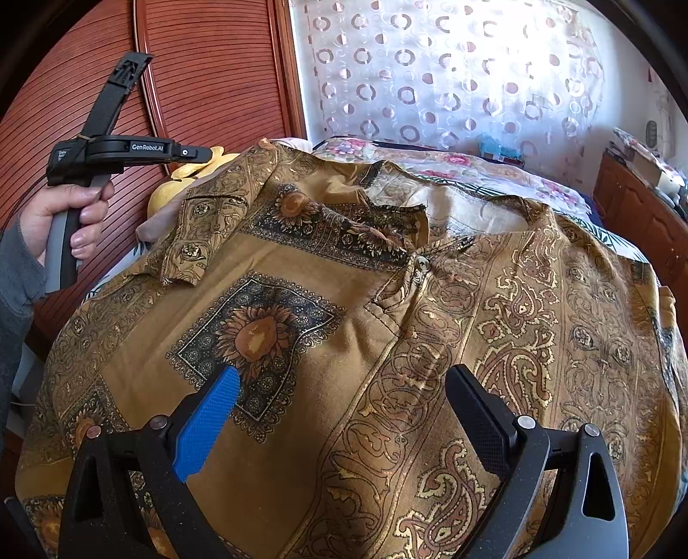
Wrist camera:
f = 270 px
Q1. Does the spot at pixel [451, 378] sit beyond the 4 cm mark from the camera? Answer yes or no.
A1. yes

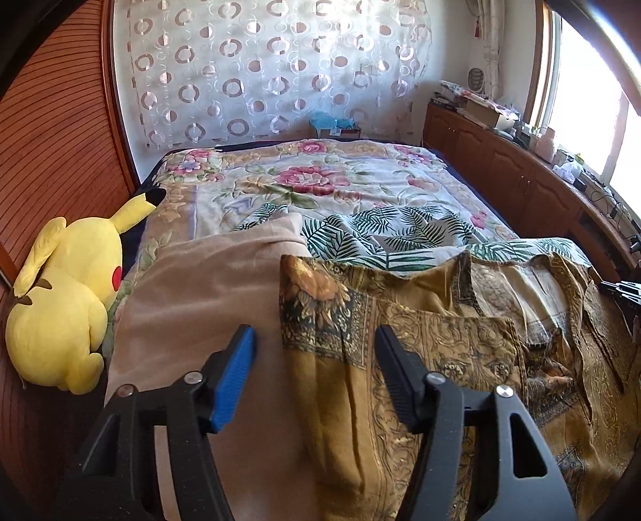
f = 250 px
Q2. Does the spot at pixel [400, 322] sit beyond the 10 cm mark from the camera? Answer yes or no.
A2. yes

